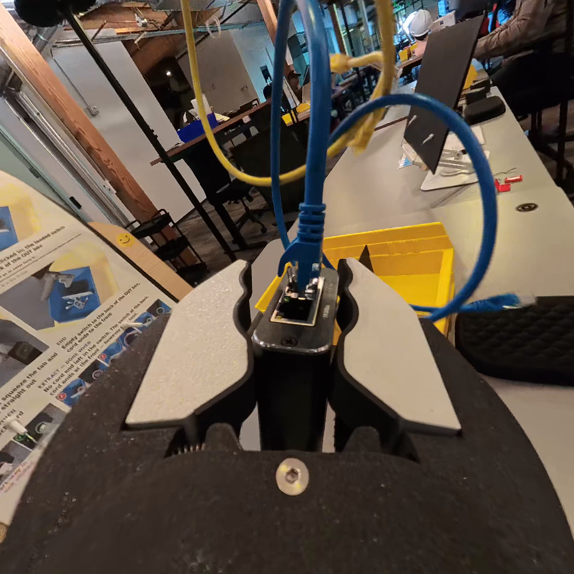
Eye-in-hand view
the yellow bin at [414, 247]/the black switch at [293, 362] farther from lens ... The yellow bin
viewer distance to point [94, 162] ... 261.1 centimetres
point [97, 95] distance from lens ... 441.4 centimetres
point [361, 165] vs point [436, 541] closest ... Point [436, 541]
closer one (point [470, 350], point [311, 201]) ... Point [311, 201]
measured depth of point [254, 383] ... 7.9 centimetres
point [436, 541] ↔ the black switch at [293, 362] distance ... 4.4 centimetres
